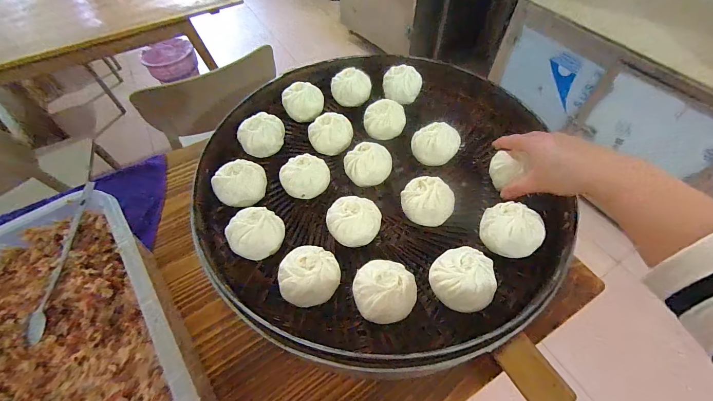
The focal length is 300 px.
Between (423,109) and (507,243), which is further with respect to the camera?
(423,109)

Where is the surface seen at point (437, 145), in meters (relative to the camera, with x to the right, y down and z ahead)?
(0.115, -0.078, 0.429)

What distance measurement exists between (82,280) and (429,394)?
0.41 m

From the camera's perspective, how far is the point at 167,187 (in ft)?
1.78

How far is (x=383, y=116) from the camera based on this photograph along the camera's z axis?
0.47 metres

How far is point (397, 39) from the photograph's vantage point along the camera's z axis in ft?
7.33

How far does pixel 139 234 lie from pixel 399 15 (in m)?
2.21

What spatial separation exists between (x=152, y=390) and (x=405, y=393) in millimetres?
258

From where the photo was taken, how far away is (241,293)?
344 mm

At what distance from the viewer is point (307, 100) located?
1.599 ft

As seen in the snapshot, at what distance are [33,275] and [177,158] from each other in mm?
273

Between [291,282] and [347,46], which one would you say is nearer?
[291,282]

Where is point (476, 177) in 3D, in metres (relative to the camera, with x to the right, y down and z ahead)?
(0.178, -0.034, 0.448)

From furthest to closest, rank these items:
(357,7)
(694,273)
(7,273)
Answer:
(357,7), (7,273), (694,273)

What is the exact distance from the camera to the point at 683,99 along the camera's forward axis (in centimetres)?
94.9

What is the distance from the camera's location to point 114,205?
1.179 feet

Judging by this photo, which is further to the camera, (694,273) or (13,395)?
(13,395)

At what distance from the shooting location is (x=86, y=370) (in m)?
0.31

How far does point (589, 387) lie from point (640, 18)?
128.6 centimetres

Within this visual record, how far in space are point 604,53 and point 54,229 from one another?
1.57 meters

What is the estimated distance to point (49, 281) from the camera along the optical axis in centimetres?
33.5

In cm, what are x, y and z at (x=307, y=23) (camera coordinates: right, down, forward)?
(-40.0, -145.8, 250.4)

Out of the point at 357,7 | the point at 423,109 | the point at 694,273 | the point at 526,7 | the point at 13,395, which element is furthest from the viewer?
the point at 357,7
